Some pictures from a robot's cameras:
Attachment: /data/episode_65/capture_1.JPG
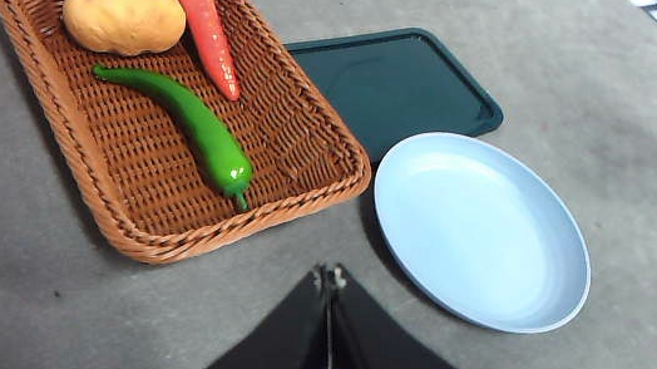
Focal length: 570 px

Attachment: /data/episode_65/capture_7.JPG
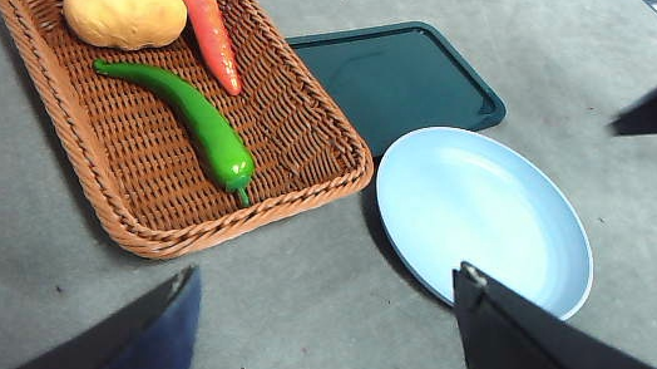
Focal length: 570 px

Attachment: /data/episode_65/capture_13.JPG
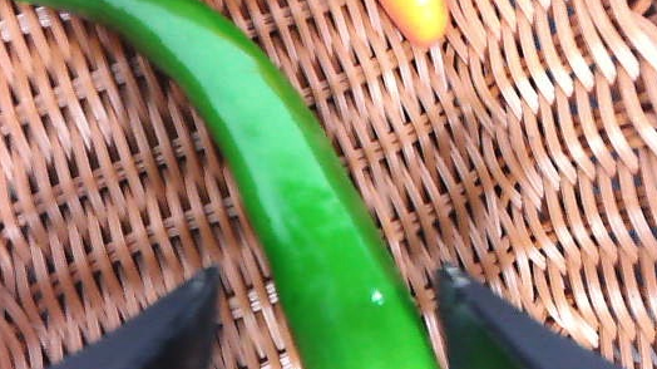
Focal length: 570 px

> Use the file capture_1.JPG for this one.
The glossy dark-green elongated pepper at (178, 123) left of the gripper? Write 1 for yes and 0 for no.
1
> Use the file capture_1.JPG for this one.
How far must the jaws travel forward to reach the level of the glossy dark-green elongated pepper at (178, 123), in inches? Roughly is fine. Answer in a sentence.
Moving straight along its axis, the tool tip reaches the level of the glossy dark-green elongated pepper at (178, 123) after 13 in.
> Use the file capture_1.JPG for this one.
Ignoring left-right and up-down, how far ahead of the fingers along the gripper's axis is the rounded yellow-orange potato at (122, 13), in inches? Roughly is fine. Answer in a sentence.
The gripper's remaining advance to be level with the rounded yellow-orange potato at (122, 13) is 14 in.
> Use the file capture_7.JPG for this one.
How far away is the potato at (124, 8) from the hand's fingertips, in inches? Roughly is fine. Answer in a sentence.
Measured at the fingertips, my distance to the potato at (124, 8) is 15 in.
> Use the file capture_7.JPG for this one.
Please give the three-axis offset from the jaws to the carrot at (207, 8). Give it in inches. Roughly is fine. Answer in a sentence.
Using the gripper's own axes, the move from the fingertips to the carrot at (207, 8) is 4 in left, 1 in up and 15 in forward.
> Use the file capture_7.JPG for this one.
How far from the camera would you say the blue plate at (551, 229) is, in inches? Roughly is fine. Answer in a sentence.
The blue plate at (551, 229) appears at a camera distance of 21 in.
